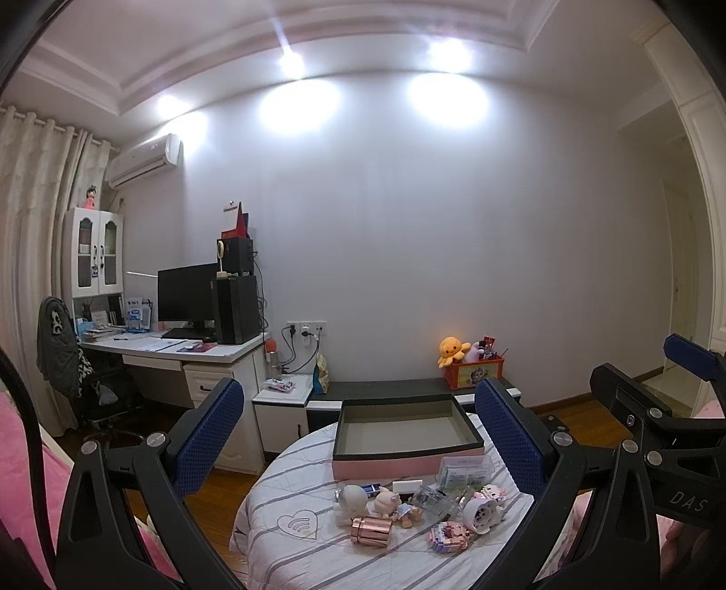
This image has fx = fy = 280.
<question>Which is closer: the pink box at (404, 468), the low dark bench at (386, 390)? Reply in plain English.</question>
<answer>The pink box, it seems.</answer>
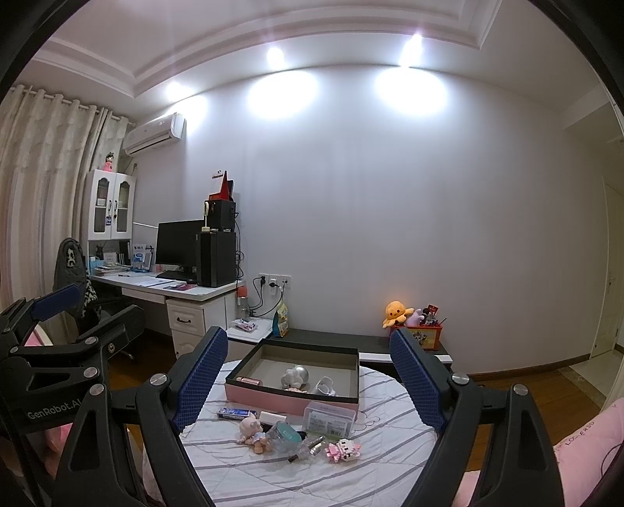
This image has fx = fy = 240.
<question>Which is closer: the pink block toy at (343, 451), the point at (263, 65)? Reply in plain English.</question>
<answer>The pink block toy at (343, 451), it seems.</answer>
